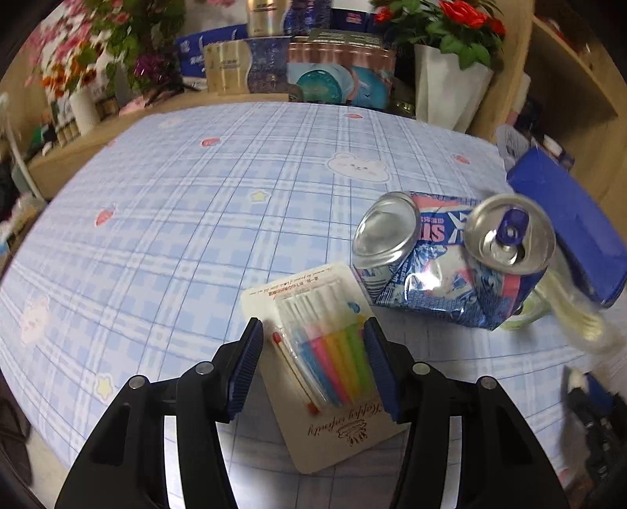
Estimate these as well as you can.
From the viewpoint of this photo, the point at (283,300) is 0.137 metres away.
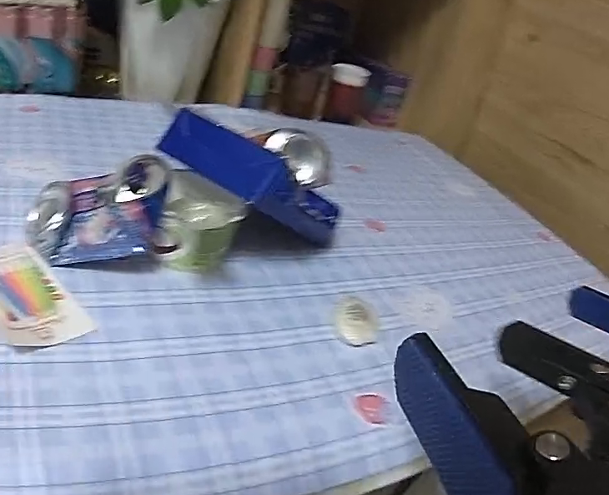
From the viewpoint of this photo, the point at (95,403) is 0.268 metres away.
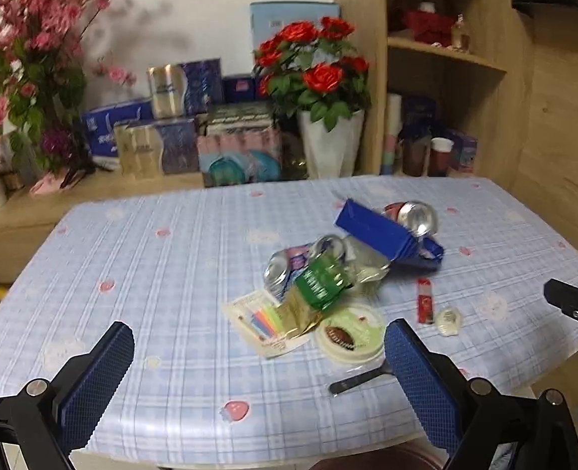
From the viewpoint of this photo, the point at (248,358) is 0.331 metres away.
